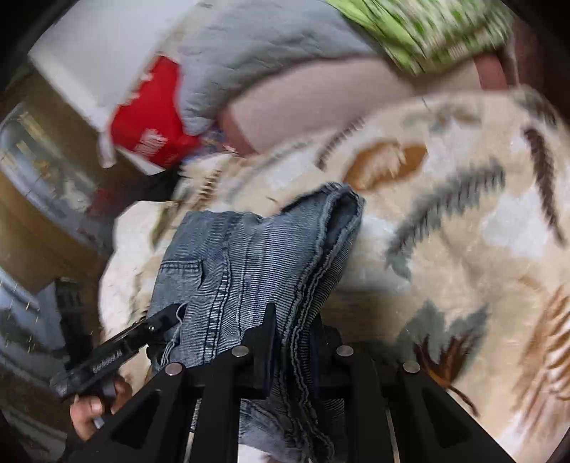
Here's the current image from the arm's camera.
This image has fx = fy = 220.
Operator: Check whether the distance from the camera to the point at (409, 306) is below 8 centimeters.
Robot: No.
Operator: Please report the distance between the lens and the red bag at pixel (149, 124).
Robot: 49.1 centimeters.
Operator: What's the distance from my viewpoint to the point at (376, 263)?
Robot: 19.6 centimeters.
